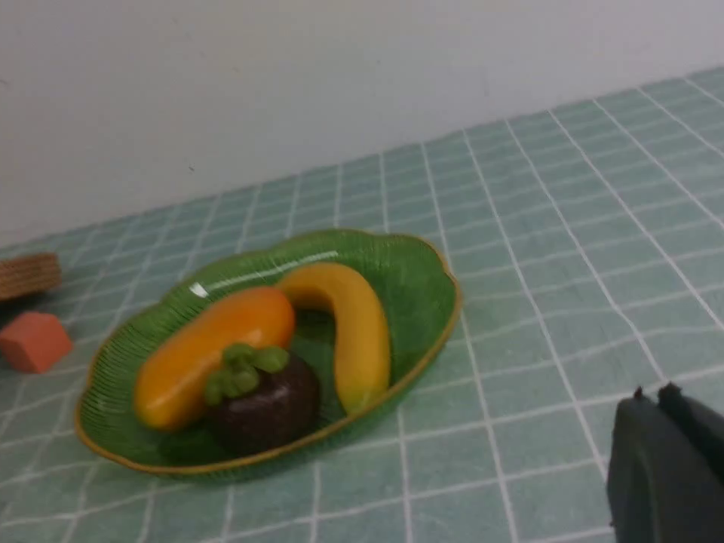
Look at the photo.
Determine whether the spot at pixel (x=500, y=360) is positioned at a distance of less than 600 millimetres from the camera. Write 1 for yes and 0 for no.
1
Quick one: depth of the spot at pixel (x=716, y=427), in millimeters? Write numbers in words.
Ninety-four millimetres
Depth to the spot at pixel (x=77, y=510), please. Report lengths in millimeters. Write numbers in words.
Four hundred three millimetres
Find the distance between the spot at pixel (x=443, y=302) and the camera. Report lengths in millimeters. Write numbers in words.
Four hundred forty-four millimetres
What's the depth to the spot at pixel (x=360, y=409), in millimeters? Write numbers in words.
Three hundred forty-eight millimetres
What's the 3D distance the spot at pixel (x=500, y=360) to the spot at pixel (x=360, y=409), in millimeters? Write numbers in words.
One hundred nine millimetres
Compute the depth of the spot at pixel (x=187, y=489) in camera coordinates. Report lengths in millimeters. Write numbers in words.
Three hundred ninety-two millimetres
